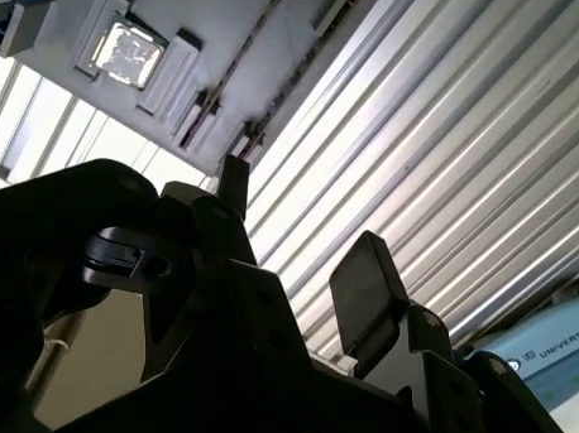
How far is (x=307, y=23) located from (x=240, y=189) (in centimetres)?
20.9

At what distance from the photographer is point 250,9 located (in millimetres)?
304

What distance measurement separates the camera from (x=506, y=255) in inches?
15.86

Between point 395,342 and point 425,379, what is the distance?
3.4cm

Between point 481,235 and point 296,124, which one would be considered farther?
point 481,235

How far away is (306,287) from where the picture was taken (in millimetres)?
414

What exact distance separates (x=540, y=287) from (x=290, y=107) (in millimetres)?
259

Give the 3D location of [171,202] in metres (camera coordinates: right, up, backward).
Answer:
(-0.026, 0.003, -0.111)

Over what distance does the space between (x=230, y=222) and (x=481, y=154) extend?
0.291 m

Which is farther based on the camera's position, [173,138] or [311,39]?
[173,138]

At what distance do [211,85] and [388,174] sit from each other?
0.458 ft

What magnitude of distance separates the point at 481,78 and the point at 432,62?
0.034 meters

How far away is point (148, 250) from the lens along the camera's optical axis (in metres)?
0.097

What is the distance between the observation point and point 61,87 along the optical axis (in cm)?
32.5

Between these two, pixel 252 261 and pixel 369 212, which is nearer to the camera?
pixel 252 261

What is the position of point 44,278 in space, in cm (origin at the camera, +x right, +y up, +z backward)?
(-4.1, -1.0, -8.1)

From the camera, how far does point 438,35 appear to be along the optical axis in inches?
12.60

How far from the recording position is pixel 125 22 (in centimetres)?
29.8

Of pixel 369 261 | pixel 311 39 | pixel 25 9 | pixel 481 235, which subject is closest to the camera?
pixel 369 261

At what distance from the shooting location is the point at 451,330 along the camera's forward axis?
43.9 centimetres

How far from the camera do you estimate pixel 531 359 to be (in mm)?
405

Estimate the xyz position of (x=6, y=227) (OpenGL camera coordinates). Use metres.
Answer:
(-0.045, -0.002, -0.079)

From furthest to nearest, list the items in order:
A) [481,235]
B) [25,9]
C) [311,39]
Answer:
1. [481,235]
2. [311,39]
3. [25,9]
